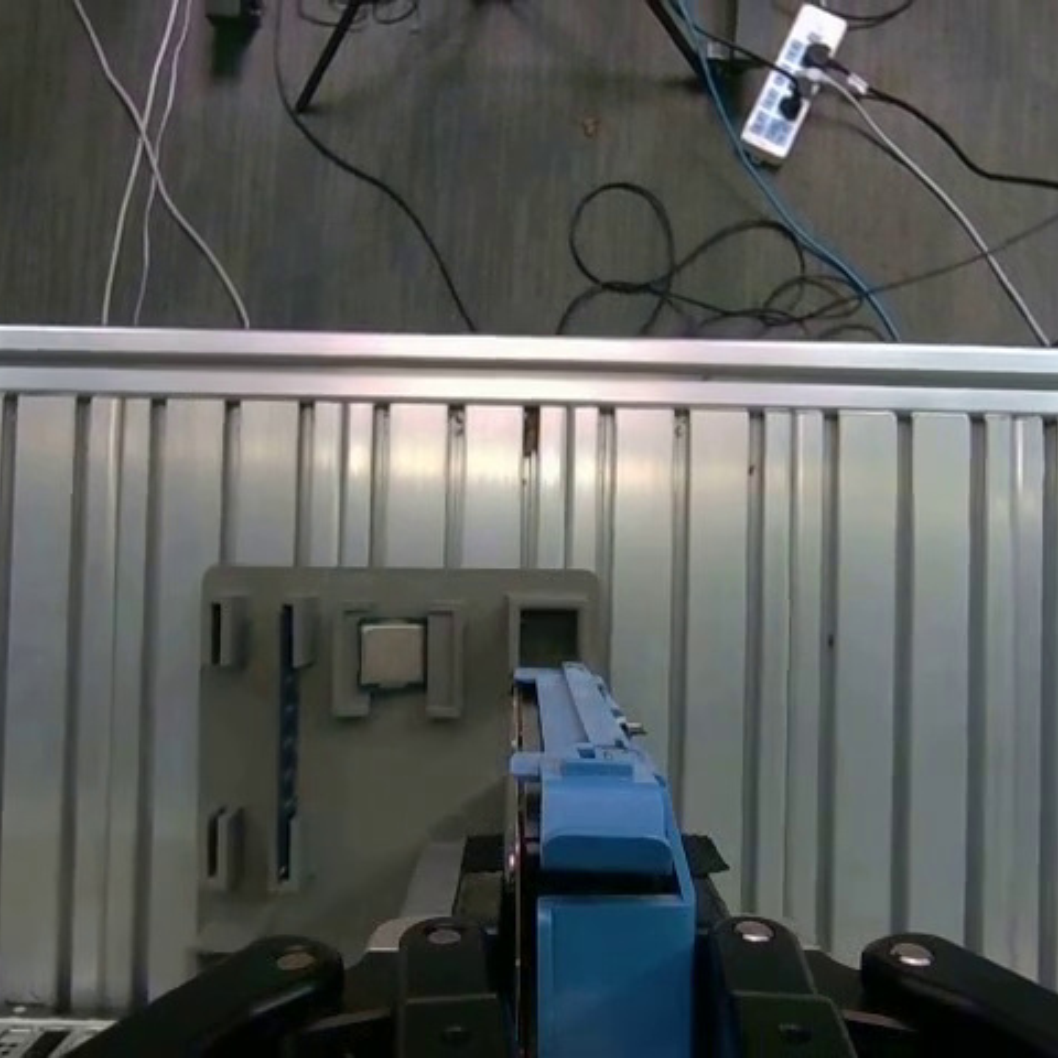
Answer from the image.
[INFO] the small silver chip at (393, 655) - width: 1.3 inches
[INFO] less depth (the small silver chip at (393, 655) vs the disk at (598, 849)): the disk
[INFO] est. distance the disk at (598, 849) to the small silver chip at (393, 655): 13.0 inches
